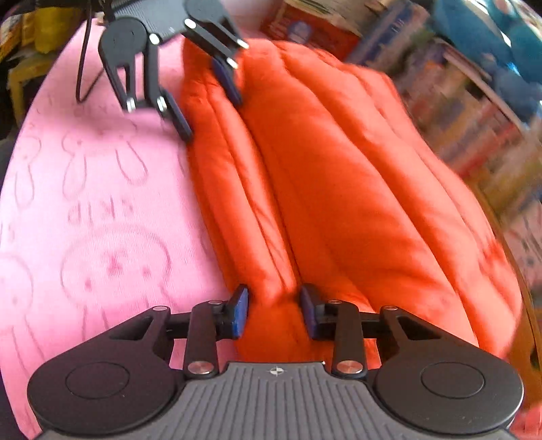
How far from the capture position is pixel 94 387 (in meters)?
0.039

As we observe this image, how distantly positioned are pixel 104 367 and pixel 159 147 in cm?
17.7

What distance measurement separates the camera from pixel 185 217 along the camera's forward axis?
160 millimetres

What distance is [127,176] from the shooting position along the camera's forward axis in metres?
0.154

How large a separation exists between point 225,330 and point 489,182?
1.517 ft

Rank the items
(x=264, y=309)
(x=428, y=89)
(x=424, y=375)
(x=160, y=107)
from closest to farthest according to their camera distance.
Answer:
(x=424, y=375)
(x=264, y=309)
(x=160, y=107)
(x=428, y=89)

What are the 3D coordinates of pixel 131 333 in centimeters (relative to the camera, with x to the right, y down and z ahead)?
(-4.8, 3.2, 6.9)

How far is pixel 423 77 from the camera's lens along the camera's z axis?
0.354 meters

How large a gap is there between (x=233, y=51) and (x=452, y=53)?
0.409 metres

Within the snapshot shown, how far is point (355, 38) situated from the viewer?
388 millimetres

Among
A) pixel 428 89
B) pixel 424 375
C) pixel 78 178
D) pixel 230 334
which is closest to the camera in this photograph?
pixel 424 375

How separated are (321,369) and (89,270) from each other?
0.428 ft

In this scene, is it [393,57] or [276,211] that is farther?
[393,57]

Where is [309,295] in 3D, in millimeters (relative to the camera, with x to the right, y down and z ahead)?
(14, 27, 109)

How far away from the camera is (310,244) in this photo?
0.140 m

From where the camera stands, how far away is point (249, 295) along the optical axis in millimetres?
117

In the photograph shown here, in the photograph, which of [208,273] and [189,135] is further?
[189,135]

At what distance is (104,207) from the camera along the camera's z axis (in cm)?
13.5

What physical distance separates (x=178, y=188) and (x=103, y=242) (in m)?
0.067

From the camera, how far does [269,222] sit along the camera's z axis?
0.144 meters

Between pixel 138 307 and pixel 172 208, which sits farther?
pixel 172 208

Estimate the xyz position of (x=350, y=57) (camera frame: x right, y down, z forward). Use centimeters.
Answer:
(15.5, -37.5, 42.3)

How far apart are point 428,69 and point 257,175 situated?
1.463ft
